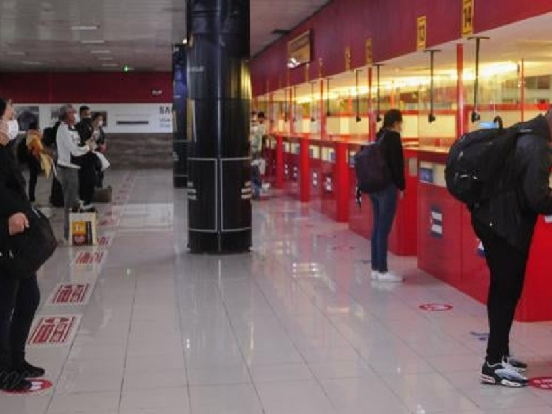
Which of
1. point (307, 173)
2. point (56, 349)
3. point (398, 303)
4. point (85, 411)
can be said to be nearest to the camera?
point (85, 411)

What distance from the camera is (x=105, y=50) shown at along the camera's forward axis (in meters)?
20.2

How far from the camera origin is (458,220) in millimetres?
7085

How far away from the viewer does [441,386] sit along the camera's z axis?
4.58 meters

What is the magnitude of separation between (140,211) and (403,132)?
16.2ft

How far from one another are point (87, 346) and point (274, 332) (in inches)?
46.9

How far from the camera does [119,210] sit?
1448cm

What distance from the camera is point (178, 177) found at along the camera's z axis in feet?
62.8

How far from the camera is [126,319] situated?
20.8 feet

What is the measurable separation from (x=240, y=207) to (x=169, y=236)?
6.36ft

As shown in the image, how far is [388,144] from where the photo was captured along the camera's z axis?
7.29 meters

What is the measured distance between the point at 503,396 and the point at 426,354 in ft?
2.79

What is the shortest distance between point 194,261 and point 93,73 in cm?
2074

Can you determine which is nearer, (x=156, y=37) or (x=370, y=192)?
(x=370, y=192)

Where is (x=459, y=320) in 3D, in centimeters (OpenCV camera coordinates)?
(128, 79, 608)

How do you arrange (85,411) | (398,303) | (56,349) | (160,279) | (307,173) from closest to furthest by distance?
(85,411) < (56,349) < (398,303) < (160,279) < (307,173)

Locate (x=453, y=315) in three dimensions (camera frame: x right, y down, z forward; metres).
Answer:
(1.27, 0.77, 6.25)

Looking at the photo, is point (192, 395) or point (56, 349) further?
point (56, 349)

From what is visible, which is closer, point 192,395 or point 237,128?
point 192,395

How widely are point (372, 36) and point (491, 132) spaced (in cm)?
536

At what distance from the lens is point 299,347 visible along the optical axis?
540 cm

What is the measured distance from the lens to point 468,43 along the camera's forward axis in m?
7.24

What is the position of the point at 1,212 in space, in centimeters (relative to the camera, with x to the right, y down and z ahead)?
(-139, 3, 452)
